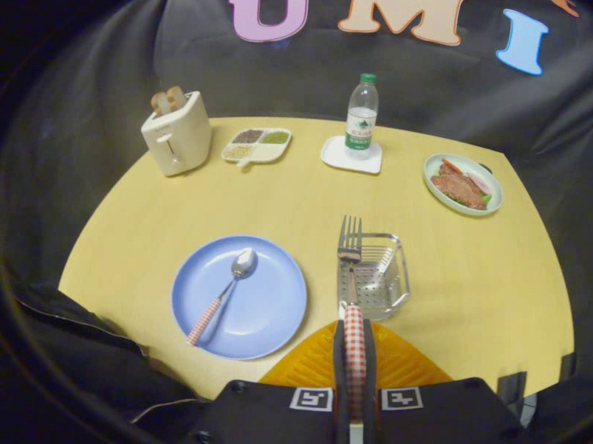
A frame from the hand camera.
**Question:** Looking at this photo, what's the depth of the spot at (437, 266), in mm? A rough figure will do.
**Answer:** 333 mm

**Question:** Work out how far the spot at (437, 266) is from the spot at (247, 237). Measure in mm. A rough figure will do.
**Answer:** 308 mm

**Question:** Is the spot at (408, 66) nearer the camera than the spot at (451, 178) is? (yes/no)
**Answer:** no

